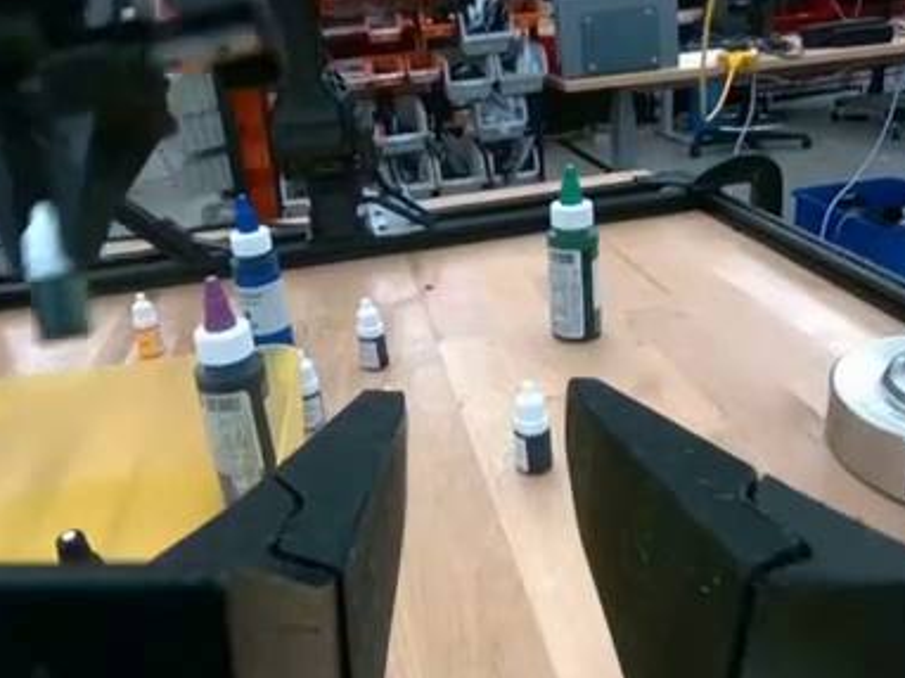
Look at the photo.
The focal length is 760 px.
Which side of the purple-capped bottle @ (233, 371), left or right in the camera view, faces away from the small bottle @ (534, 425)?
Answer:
left
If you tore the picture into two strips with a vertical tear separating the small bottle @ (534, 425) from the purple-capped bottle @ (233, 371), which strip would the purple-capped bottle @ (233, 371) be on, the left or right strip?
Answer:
left
